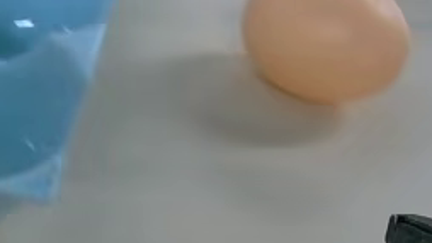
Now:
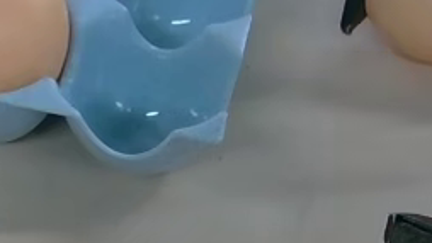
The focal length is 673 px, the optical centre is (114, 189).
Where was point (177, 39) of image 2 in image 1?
[15, 47]
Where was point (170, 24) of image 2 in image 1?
[11, 25]
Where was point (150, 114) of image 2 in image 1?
out of view
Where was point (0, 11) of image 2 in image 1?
out of view
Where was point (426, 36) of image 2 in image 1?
[301, 61]
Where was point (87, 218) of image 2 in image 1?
out of view
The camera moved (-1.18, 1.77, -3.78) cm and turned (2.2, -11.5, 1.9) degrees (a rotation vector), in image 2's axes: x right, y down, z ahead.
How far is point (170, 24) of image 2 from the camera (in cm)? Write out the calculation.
Match in image 1: (11, 25)
Lens distortion: small
Corrected for the turn = (11, 25) rotated by (-2.2, 11.5, -1.9) degrees = (142, 55)
Parallax in y = 55 - 24 = 31 px
Pixels from centre = 55 - 189 = -134 px
Depth = (focal length * move down - pixels from centre * move ahead) / parallax = (673 * 1.77 - (-134) * (-3.78)) / 31 = (1191.21 - 506.52) / 31 = 684.69 / 31 = 22.1 cm
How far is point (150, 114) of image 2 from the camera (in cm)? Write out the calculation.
Match in image 1: out of view, so can't triangulate
Estimated depth ~ 19.4 cm
